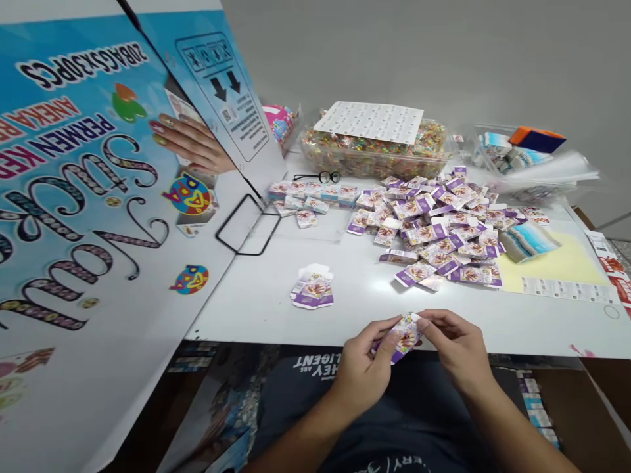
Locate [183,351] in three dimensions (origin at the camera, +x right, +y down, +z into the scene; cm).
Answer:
(-43.6, 54.2, 92.3)

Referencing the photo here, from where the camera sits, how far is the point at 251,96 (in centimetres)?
47.0

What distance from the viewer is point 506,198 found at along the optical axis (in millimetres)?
503

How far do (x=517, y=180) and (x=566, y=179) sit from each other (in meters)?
0.109

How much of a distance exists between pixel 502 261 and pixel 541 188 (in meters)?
0.317

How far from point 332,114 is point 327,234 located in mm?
462

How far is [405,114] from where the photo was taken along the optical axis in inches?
21.51

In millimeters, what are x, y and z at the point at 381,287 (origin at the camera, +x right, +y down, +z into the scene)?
(130, 136, 399)

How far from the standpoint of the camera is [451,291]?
359mm

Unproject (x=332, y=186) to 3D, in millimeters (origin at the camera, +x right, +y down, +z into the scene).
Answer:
(48, -171, 550)

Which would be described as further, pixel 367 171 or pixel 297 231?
pixel 367 171

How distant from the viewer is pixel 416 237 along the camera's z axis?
39.1cm

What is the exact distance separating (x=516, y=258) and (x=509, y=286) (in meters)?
0.095

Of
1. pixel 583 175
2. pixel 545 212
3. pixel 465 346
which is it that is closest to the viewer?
pixel 465 346

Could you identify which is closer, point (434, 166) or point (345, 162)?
point (434, 166)

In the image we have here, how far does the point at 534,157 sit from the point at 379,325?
775 mm

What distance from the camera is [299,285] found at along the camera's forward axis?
16.70 inches

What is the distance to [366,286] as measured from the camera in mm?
404

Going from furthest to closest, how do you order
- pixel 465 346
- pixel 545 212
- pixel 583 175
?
pixel 545 212
pixel 583 175
pixel 465 346

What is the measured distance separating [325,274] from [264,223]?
0.730 feet

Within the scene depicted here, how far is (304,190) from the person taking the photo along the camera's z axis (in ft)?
1.796

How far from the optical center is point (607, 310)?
266 millimetres

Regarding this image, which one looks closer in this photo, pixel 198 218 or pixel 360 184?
pixel 198 218
